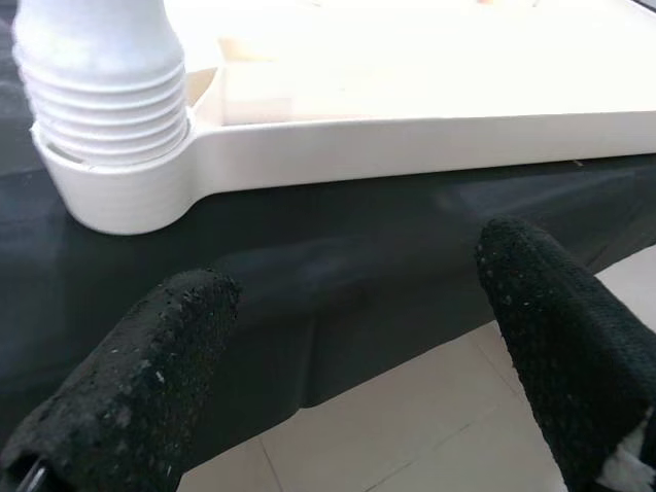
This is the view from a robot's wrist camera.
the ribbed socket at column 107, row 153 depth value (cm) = 14.2
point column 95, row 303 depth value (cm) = 14.4
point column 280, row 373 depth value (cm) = 18.8
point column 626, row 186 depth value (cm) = 27.9
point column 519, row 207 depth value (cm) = 23.4
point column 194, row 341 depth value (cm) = 7.7
